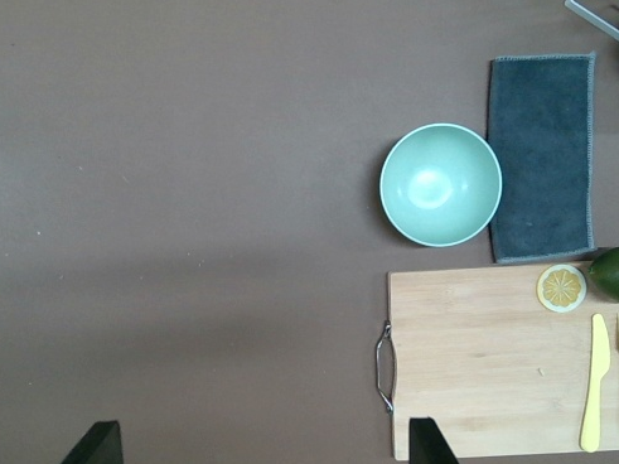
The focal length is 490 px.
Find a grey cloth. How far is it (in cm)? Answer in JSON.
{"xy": [541, 95], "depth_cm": 56.7}
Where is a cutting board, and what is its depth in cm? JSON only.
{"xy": [493, 366], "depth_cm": 59.0}
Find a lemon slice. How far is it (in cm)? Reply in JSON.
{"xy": [561, 284], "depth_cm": 57.7}
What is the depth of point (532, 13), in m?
0.56
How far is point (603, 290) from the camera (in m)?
0.55
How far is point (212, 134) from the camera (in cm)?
57.5
